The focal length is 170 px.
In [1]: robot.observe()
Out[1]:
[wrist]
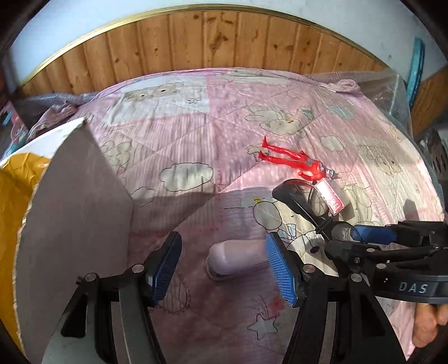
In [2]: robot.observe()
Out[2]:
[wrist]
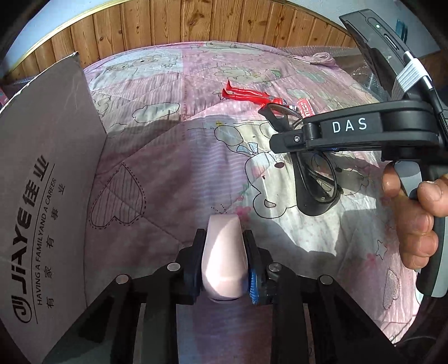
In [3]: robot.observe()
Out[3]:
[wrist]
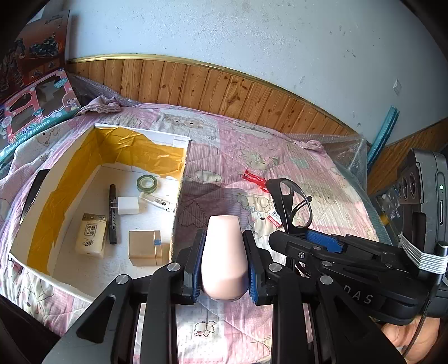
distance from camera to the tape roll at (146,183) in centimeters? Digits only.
35.7
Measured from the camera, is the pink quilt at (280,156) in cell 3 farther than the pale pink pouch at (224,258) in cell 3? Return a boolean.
True
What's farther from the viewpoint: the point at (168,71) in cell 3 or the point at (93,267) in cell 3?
point at (168,71) in cell 3
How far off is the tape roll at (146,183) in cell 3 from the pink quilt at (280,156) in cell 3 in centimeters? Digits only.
50.0
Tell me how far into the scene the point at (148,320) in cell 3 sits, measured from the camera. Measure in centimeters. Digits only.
4.3
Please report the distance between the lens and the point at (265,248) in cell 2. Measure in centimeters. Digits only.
12.8
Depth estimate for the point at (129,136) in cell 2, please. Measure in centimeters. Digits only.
17.6
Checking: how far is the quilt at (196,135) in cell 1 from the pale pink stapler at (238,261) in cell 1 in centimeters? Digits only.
20.2
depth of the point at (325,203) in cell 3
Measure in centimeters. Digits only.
53.7
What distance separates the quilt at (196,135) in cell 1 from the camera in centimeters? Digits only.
25.6
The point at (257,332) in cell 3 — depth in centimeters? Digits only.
21.2
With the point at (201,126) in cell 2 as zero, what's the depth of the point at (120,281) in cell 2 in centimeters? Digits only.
-13.1
